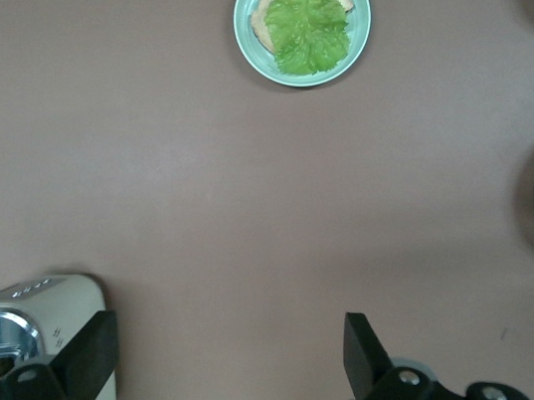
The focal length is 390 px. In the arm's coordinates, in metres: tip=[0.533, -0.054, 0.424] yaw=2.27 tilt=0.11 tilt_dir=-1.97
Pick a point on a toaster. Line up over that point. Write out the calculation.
Toaster: pixel (25, 322)
Going straight down, the gripper lands at: (263, 233)
Gap right in the picture ≈ -0.270 m
Gap up in the picture ≈ -0.083 m
Picture right, in the arm's axes = (cos(yaw), sin(yaw)) = (cos(2.27), sin(2.27)) = (-0.644, 0.765)
Picture up, in the arm's axes = (-sin(yaw), cos(yaw)) = (-0.765, -0.644)
Move = gap right × picture right + gap up × picture up = -0.270 × (-0.644, 0.765) + (-0.083) × (-0.765, -0.644) = (0.237, -0.153) m
Target = tip + move = (0.533, -0.054) + (0.237, -0.153) = (0.770, -0.207) m
Length of the move = √(0.237² + (-0.153)²) = 0.282 m
Lined up before moving (within 0.02 m)? 0.282 ≥ 0.02, so no
